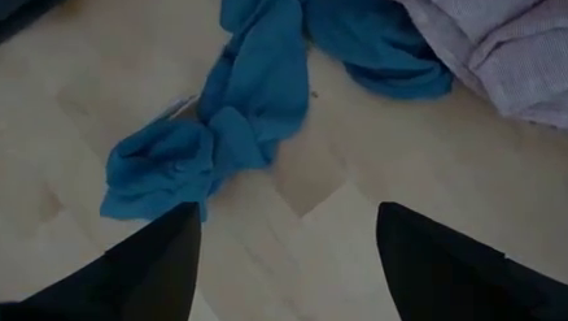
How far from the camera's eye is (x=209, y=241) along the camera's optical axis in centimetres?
29.0

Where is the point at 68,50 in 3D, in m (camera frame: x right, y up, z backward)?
(-0.156, 0.080, -0.288)

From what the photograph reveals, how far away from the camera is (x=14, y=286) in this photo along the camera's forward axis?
296 millimetres

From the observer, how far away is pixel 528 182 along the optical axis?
281 millimetres

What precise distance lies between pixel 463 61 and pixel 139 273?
0.23 m

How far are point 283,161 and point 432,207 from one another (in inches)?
3.99

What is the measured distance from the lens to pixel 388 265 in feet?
0.33

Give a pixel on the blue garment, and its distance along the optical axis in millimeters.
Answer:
[245, 105], 266 millimeters

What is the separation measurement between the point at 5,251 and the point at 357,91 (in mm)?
278

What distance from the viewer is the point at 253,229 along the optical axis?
0.29 meters

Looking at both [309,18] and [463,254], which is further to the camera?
[309,18]

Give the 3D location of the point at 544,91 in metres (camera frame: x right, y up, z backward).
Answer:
(0.134, 0.036, -0.226)

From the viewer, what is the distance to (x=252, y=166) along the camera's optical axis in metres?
0.27

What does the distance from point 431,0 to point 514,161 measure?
12.3cm

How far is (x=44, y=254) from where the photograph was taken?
0.967 feet

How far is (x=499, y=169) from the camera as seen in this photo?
28.1 centimetres

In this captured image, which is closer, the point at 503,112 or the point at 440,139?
the point at 503,112

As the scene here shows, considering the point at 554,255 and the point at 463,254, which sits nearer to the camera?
the point at 463,254
